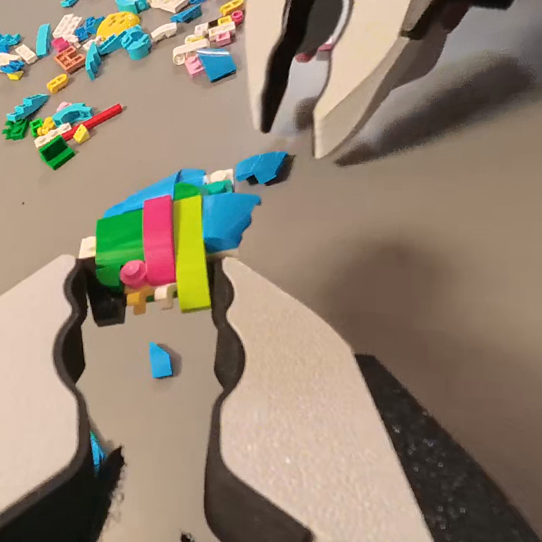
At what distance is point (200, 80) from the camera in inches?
11.59

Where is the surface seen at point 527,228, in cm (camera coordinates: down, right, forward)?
(-1.4, 8.8, 21.3)

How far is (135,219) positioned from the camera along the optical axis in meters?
0.136

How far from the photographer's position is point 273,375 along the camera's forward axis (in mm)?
91

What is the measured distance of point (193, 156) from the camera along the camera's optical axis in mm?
258

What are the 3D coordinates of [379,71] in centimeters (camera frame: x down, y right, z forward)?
(-7.2, 3.5, 20.2)

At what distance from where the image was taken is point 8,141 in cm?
28.7

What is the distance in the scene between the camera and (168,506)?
159 mm

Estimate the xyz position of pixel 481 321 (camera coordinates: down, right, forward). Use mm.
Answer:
(19, 67, 192)

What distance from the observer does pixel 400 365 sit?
0.605 ft

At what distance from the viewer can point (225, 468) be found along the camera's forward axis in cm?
7.1

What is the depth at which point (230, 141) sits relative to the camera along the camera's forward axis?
262 millimetres
